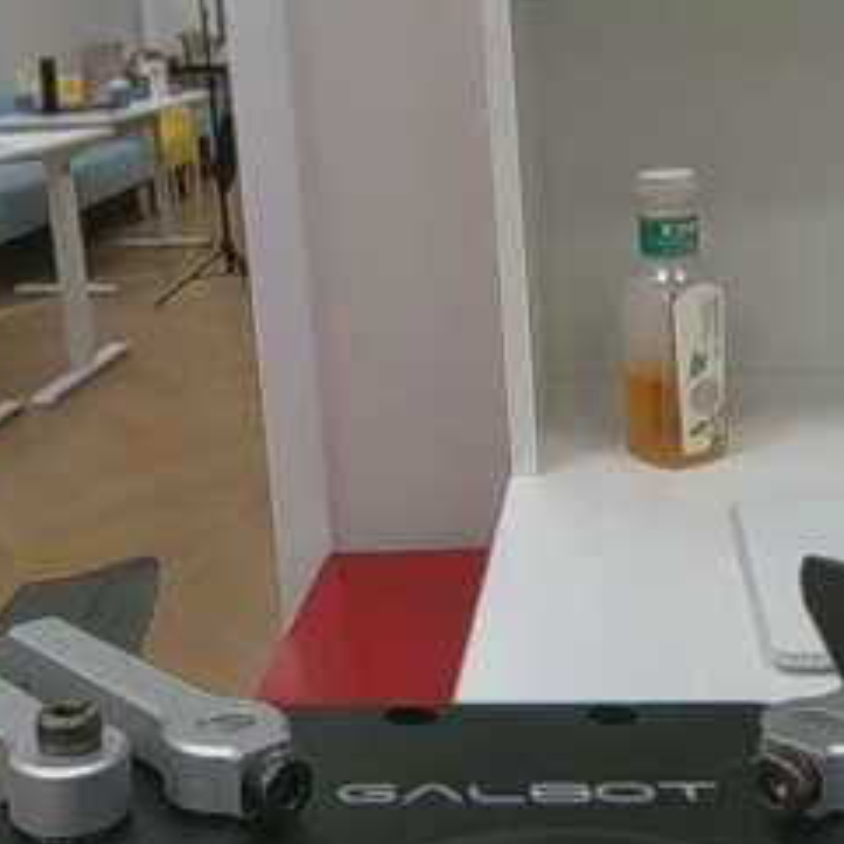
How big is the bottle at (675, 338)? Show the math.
Actual size ≈ 20.2 cm
Opposite edges: (675, 169), (675, 467)
Size in the image = 467 - 169 = 298 px
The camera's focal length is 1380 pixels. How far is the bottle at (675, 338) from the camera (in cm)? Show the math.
Depth = focal length * actual size / size in the image = 1380 * 20.2 / 298 = 93.5 cm
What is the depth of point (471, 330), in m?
1.186
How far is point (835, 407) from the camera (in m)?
1.046
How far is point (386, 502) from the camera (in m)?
1.232
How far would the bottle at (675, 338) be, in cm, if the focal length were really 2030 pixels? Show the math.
Depth = focal length * actual size / size in the image = 2030 * 20.2 / 298 = 137.6 cm
